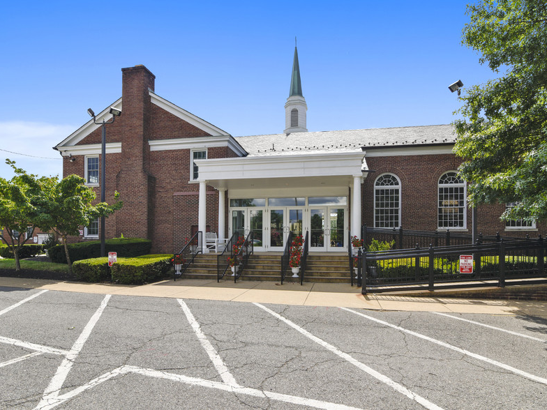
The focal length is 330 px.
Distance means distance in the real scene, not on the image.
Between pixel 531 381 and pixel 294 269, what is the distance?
7.81 meters

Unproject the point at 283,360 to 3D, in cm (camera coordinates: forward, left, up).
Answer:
(464, -14, -217)

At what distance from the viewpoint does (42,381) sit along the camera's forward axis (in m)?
4.04

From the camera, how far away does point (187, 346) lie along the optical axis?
5.21 m

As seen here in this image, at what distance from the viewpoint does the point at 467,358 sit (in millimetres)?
4699

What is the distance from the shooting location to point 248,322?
6602 millimetres

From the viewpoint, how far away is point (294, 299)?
8.76 m

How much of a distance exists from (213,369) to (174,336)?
1.61 metres

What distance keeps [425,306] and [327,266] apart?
15.0 feet

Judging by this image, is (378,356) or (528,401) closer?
(528,401)

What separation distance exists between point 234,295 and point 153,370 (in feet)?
16.1

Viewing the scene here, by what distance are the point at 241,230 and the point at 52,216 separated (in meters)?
7.71

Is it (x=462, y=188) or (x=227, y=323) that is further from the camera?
(x=462, y=188)

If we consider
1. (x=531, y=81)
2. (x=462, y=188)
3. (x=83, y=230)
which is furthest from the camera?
(x=83, y=230)

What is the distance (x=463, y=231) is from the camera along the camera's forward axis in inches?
613

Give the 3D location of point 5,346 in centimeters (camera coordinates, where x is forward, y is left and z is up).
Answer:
(527, 412, -218)

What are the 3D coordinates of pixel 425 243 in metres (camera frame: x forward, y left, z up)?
(14.92, -6.90, -1.76)

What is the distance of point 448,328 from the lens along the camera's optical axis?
611cm

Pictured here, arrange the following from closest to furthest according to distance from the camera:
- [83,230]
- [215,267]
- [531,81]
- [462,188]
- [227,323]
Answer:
[227,323] → [531,81] → [215,267] → [462,188] → [83,230]

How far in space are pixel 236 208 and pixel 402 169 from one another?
27.7 feet

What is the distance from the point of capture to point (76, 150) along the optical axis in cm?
1926

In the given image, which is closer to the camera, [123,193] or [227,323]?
[227,323]

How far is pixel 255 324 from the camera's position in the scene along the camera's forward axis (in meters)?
6.46
